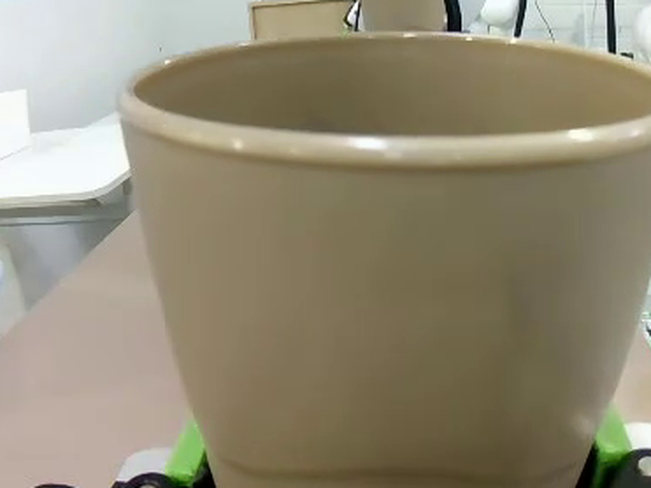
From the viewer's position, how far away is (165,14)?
348.6cm

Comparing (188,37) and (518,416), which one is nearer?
(518,416)

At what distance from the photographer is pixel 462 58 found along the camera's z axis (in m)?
0.12

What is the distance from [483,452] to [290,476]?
0.083ft

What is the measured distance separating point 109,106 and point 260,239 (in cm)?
295.4

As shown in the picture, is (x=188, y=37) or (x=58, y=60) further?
(x=188, y=37)

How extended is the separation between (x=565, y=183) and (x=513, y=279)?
11 mm

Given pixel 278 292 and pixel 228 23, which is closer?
pixel 278 292

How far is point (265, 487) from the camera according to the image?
3.34 inches

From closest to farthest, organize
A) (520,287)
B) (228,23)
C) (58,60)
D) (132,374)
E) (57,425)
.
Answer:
(520,287) → (57,425) → (132,374) → (58,60) → (228,23)

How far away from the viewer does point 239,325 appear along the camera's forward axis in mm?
69

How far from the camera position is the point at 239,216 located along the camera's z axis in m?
0.06

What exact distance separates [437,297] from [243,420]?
3.3cm

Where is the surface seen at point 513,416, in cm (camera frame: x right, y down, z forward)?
(2.2, 2.1, 7.2)

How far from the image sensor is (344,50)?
0.11 metres

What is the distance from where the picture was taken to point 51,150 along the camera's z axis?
56.82 inches

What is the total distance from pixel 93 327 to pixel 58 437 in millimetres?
170

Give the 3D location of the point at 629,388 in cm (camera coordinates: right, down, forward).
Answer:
(22.4, 11.1, 42.8)

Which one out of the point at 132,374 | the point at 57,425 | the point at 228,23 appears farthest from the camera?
the point at 228,23

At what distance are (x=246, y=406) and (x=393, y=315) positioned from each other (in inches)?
0.99

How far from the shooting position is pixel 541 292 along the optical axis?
62 mm

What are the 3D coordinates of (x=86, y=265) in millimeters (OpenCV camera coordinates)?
(-288, 30, 732)

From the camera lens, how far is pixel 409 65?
0.12 meters
